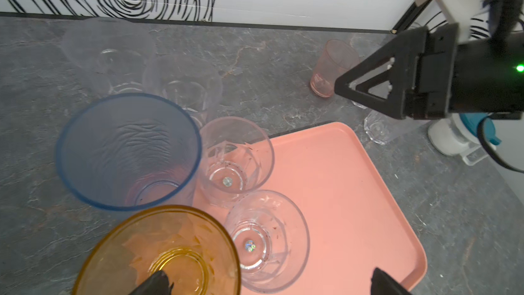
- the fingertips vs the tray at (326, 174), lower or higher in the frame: lower
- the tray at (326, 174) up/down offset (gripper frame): 9.5 centimetres down
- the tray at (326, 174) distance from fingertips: 28.0 centimetres
